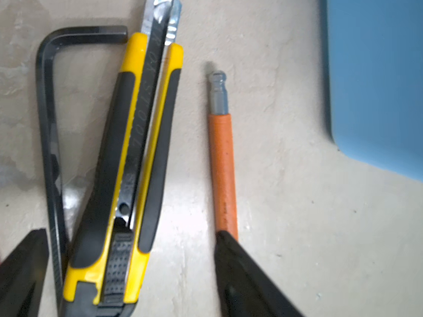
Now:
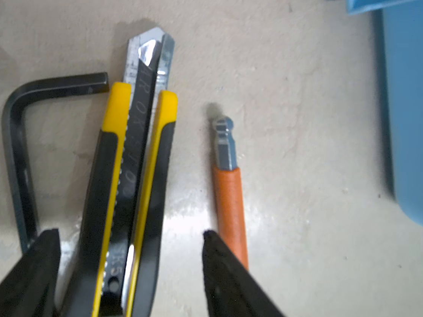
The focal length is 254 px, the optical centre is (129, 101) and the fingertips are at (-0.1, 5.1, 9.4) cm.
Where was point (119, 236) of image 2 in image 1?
[130, 167]
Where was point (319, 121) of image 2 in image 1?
[292, 83]
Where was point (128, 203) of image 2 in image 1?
[139, 138]
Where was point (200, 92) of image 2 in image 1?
[199, 51]
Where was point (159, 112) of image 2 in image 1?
[168, 61]
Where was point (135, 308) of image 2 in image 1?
[143, 230]
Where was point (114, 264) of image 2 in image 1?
[126, 191]
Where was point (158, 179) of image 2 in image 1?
[166, 118]
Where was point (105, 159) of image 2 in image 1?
[124, 95]
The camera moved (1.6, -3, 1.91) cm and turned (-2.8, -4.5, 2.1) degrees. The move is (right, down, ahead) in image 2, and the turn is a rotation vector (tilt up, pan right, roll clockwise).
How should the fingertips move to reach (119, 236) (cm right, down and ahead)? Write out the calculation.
Match in image 1: (130, 167)
Lens distortion: small
Corrected for the turn = (130, 167) rotated by (2.8, 4.5, -2.1) degrees = (152, 154)
Shift in y = 154 − 236 = -82 px
Pixels from centre = 154 − 101 = 53 px
Depth = (focal length × move down − pixels from centre × move ahead) ÷ shift = (254 × (-3) − 53 × 1.91) ÷ (-82) = (-762 − 101.23) ÷ (-82) = -863.23 ÷ (-82) = 10.5 cm
Right of the camera ≈ -0.4 cm
Down from the camera ≈ 5.3 cm
From the fingertips = (right, down, depth) − fingertips = (-0.4, 5.3, 10.5) − (-0.1, 5.1, 9.4) = (-0.3, 0.2, 1.1) cm
Would closing now pinch that exact spot? maybe
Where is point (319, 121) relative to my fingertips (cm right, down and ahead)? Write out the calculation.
Match in image 1: (292, 83)
Lens distortion: small
Corrected for the turn = (292, 83) rotated by (2.8, 4.5, -2.1) degrees = (322, 62)
Shift in y = 62 − 121 = -59 px
Pixels from centre = 62 − 101 = -39 px
Depth = (focal length × move down − pixels from centre × move ahead) ÷ shift = (254 × (-3) − (-39) × 1.91) ÷ (-59) = (-762 − (-74.49)) ÷ (-59) = -687.51 ÷ (-59) = 11.7 cm
Right of the camera = (x − centre x) × depth ÷ focal length = (319 − 129) × 11.7 ÷ 254 = 8.8 cm
Down from the camera = (y − centre y) × depth ÷ focal length = (121 − 101) × 11.7 ÷ 254 = 0.9 cm
From the fingertips = (right, down, depth) − fingertips = (8.8, 0.9, 11.7) − (-0.1, 5.1, 9.4) = (8.9, -4.2, 2.3) cm
Would closing now pinch that exact spot? no
